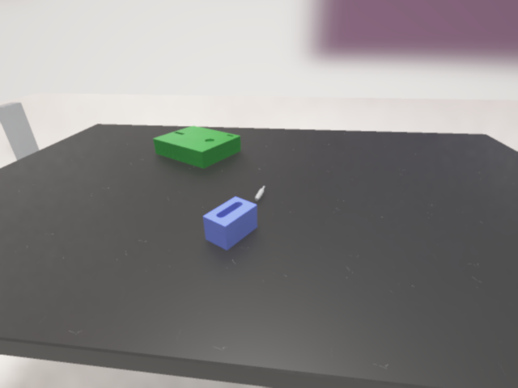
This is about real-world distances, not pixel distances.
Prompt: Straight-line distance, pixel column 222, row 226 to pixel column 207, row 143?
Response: approx. 14 inches

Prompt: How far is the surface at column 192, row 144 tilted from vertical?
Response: approx. 89°

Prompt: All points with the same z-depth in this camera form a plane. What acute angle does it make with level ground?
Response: approx. 61°

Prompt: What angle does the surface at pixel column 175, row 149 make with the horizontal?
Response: approx. 90°

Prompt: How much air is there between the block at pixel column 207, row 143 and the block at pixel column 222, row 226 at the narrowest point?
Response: approx. 9 inches

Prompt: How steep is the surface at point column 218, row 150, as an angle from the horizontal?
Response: approx. 89°

